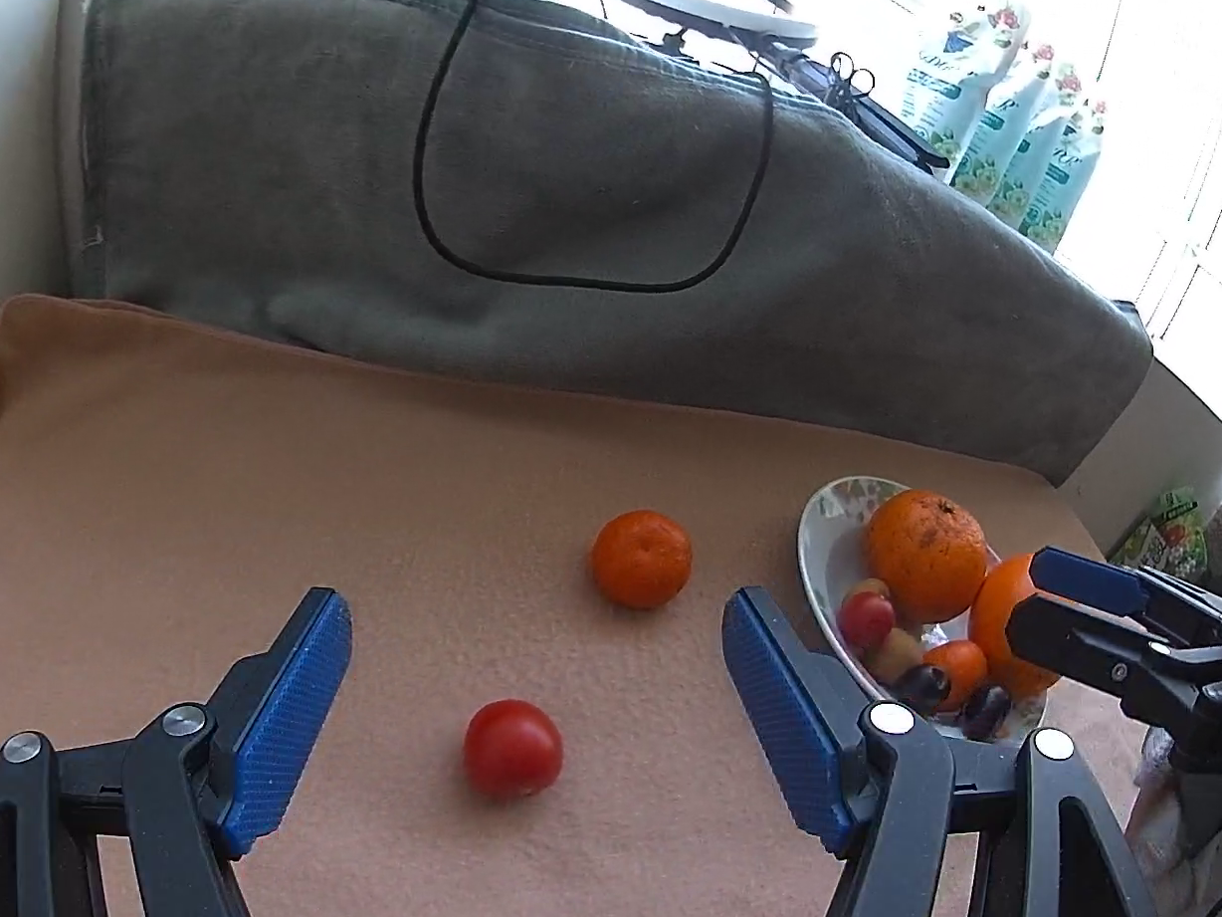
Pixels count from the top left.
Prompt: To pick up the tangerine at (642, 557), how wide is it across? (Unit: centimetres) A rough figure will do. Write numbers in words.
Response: Four centimetres

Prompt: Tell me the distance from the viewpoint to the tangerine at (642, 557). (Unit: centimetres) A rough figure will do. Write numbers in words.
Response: Twenty-three centimetres

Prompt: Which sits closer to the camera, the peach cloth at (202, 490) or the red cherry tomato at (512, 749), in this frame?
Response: The red cherry tomato

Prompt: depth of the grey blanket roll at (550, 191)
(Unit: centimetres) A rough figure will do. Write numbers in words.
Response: Twenty-six centimetres

